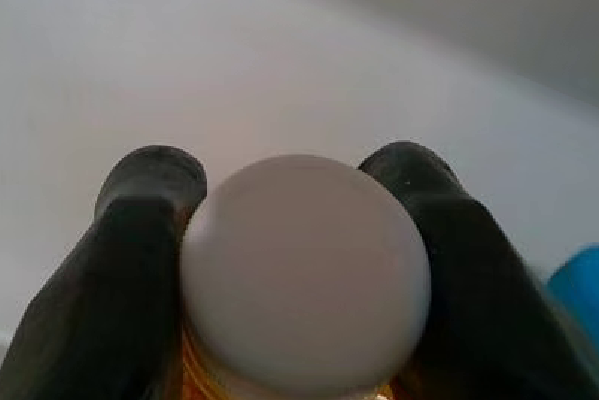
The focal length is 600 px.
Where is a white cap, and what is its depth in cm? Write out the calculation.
Pixel: (306, 269)
Edges: (185, 305), (427, 270)
Apparent size = √((427 - 185)² + (305 - 270)²) = 245 px
True size ≈ 2.8 cm
Depth = focal length · true size / apparent size = 600 · 2.8 / 245 = 6.9 cm
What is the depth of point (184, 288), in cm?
6.8
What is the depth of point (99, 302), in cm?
6.1
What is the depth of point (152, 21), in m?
0.15
